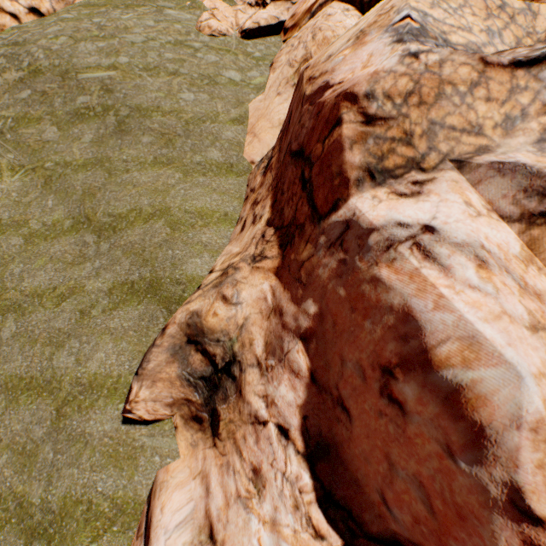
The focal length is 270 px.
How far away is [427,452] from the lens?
283 centimetres

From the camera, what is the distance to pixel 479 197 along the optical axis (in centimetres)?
354

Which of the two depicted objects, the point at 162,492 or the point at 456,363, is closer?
the point at 456,363

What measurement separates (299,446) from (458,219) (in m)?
4.58

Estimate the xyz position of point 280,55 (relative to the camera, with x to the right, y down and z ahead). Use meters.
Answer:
(0.40, -11.93, 14.94)

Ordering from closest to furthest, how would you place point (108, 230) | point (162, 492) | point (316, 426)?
point (316, 426) → point (162, 492) → point (108, 230)

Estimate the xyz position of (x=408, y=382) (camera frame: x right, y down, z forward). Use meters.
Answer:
(1.51, 1.22, 3.04)

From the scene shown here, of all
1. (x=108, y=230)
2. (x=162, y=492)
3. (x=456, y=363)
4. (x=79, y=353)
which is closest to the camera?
(x=456, y=363)

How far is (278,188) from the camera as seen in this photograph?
298 inches

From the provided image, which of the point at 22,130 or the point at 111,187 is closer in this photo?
the point at 111,187

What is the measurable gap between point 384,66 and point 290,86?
9653 millimetres

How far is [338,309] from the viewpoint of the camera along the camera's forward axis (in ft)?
14.5

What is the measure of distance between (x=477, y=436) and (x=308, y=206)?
4.56 m

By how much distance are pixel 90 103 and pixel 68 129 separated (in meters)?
1.70

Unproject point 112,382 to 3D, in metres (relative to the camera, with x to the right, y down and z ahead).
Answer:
(-4.91, 3.34, 8.33)

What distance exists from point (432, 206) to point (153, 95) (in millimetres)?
15220

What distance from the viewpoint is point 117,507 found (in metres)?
6.95

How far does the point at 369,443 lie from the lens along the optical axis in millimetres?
3863

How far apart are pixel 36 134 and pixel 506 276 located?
18.8 m

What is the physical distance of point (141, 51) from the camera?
15.1 m

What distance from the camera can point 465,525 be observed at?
2521mm

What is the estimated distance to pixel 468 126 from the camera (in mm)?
3879

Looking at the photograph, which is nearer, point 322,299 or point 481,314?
point 481,314
